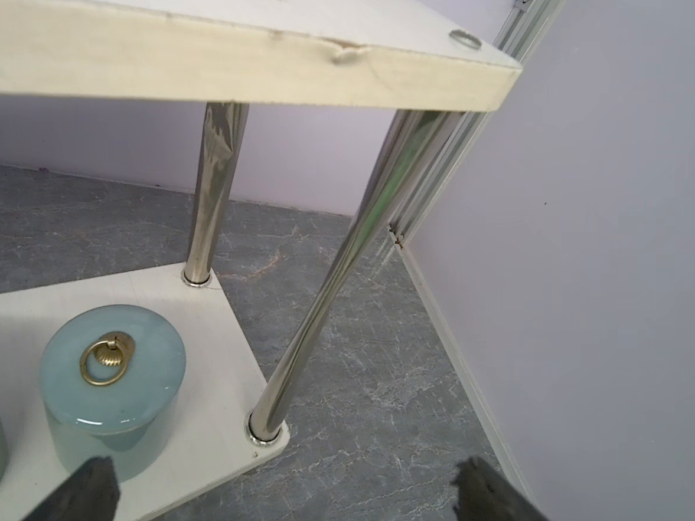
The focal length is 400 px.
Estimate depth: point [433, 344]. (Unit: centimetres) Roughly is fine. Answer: 59 cm, roughly.
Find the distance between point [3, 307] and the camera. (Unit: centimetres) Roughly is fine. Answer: It's 29 cm away.
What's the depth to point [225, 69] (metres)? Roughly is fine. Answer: About 0.08 m.
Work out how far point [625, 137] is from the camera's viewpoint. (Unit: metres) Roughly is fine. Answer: Depth: 0.46 m.
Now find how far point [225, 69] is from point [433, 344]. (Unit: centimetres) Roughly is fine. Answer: Around 55 cm.
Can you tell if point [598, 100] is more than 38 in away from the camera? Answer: no
